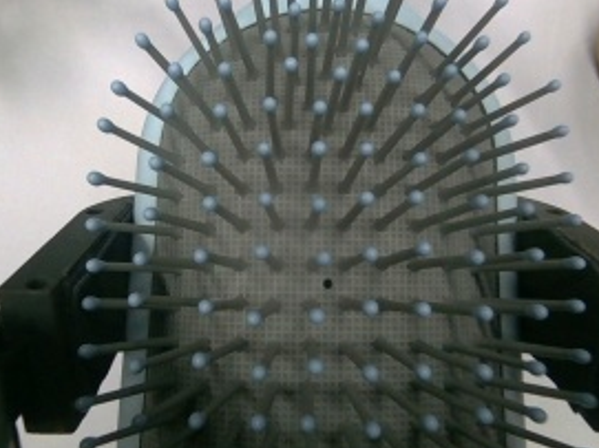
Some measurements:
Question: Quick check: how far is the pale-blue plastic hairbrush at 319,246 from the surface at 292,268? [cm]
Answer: 0.6

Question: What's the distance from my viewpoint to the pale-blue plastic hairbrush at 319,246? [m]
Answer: 0.082

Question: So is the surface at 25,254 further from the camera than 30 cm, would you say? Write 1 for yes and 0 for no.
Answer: 0

